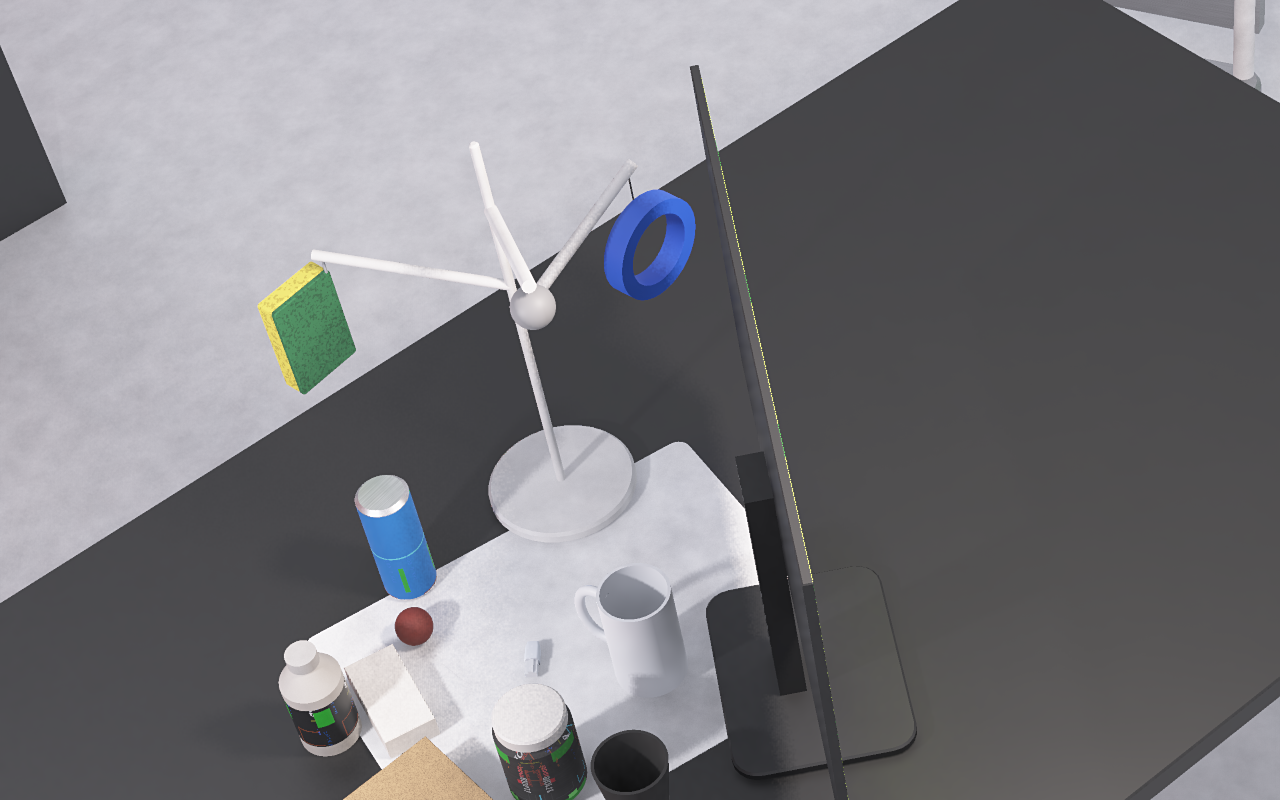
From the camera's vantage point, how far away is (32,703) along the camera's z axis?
246.8cm

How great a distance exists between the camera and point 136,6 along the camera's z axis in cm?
469.0

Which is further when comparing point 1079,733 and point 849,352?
point 849,352

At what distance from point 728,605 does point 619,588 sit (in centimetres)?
12.5

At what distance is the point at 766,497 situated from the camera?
213.1 centimetres

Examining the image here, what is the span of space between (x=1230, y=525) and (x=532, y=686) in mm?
683

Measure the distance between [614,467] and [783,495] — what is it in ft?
2.324

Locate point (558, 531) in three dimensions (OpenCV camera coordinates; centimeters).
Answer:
(-8.1, 13.0, 249.8)

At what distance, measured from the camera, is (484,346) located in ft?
8.912

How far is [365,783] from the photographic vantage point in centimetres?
228.7

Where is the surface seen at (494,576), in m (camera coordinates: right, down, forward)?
(-0.143, 0.174, 2.489)

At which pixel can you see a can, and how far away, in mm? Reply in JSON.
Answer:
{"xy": [396, 537], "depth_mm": 2413}

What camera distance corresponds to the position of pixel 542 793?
7.418ft

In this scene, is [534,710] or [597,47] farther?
[597,47]

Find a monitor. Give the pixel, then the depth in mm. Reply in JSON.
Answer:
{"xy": [844, 599], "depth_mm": 2389}

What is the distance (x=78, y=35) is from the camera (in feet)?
15.273

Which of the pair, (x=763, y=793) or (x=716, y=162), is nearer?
(x=716, y=162)

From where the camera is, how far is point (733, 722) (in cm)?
231.0

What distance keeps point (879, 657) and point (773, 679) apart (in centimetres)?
10.0
